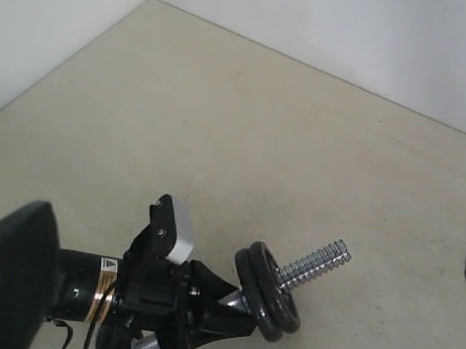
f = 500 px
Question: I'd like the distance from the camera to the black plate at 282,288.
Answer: approximately 47.0 centimeters

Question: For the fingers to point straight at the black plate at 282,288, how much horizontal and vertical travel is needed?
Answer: 1.7 centimeters to the right; 25.5 centimeters down

